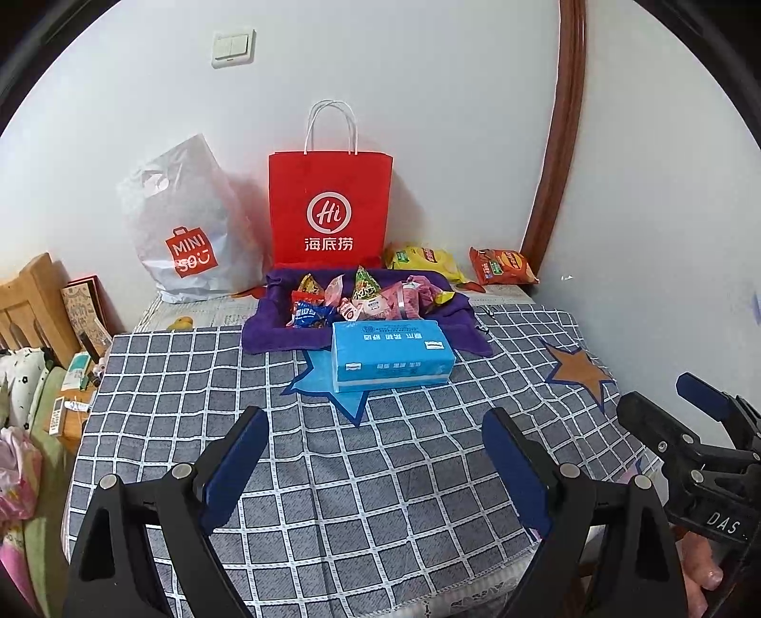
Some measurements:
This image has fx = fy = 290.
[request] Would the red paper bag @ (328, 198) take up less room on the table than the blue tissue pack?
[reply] no
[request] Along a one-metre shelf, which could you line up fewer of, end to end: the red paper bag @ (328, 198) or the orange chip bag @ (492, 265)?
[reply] the red paper bag
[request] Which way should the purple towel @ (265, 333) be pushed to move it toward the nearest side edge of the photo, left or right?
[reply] left
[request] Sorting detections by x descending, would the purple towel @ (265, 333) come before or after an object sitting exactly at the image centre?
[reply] after
